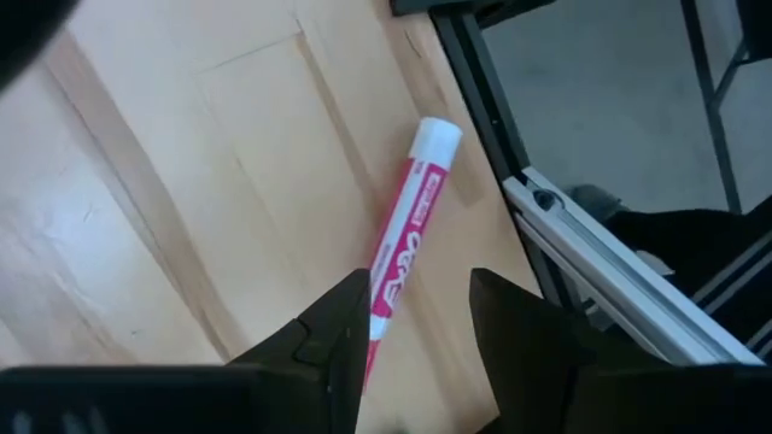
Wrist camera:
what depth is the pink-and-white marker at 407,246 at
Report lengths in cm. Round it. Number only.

15

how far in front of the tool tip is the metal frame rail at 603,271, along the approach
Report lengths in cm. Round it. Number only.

5

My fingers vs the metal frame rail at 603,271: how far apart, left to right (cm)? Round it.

right 8

